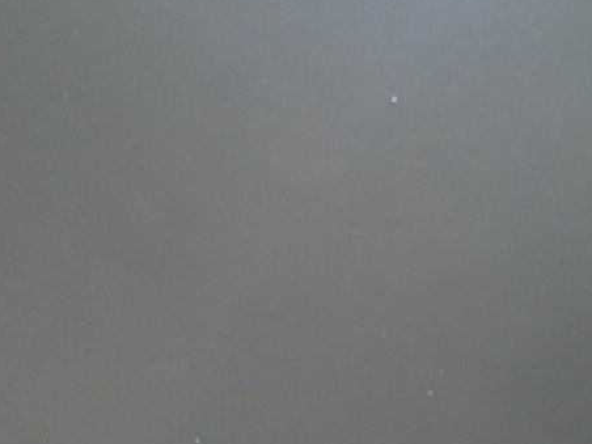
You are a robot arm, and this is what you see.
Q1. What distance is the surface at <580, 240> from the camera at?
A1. 0.248 m

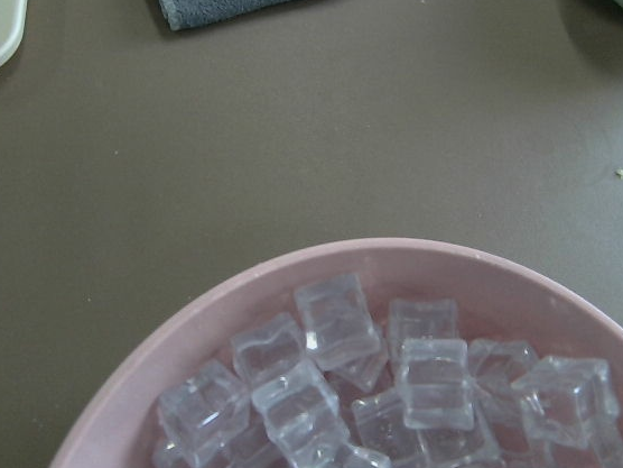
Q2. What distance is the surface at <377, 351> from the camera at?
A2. 0.174 m

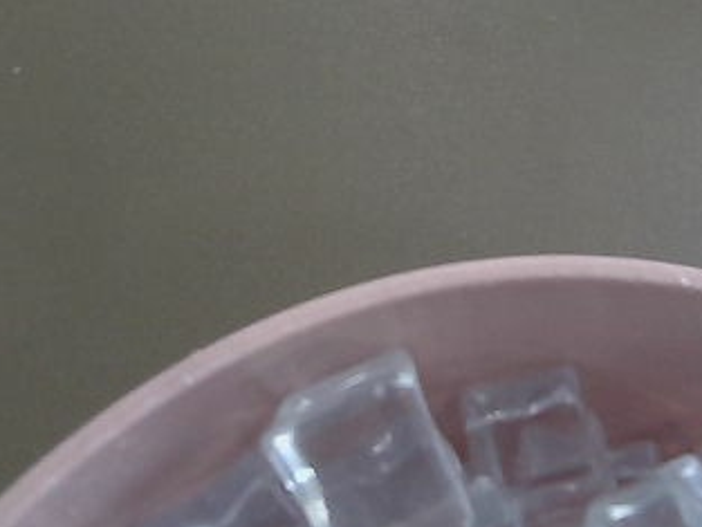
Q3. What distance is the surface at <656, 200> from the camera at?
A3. 0.256 m

